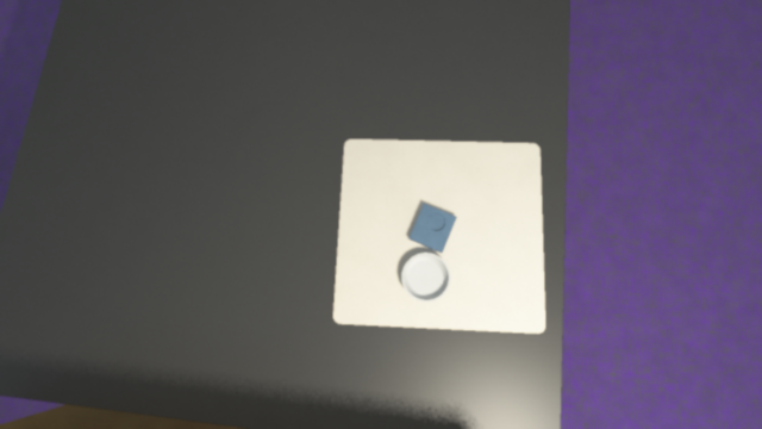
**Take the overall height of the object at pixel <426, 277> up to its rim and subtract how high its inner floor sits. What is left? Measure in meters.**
0.017

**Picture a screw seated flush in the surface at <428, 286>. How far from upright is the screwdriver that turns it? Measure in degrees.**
0

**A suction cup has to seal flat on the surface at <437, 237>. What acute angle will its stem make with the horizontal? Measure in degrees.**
89

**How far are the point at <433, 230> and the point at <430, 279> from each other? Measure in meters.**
0.094

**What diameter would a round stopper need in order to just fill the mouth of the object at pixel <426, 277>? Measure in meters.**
0.084

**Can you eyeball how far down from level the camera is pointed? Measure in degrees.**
78

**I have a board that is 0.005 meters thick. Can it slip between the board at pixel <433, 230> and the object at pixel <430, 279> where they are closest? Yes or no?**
Yes

